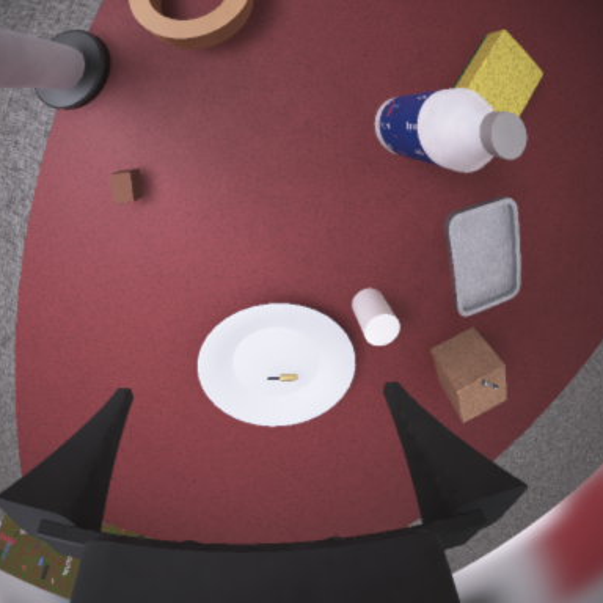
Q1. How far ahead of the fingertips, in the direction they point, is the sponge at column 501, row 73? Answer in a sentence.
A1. Along where the gripper points, the separation between its tips and the sponge at column 501, row 73 is 21.7 cm.

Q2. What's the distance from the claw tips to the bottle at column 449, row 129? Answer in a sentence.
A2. The distance separating the bottle at column 449, row 129 from the fingertips is 20.6 cm.

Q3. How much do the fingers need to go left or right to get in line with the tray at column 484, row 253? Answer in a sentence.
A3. Measured left/right from the fingertips, the tray at column 484, row 253 sits 29.0 cm to the right.

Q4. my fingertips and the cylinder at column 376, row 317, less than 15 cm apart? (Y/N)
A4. N

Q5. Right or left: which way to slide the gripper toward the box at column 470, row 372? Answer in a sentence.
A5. To grasp the box at column 470, row 372, the jaws have to slide right.

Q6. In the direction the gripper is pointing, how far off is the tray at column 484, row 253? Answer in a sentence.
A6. In the pointing direction, the distance still to close between the jaws and the tray at column 484, row 253 is 24.8 cm.

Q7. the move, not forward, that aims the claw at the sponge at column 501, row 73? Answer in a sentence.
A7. The alignment correction needed for the sponge at column 501, row 73 in the end effector's frame is 25.4 cm to the right and 18.9 cm up.

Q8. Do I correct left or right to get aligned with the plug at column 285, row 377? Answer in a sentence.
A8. With respect to the fingers, the plug at column 285, row 377 is located on the right.

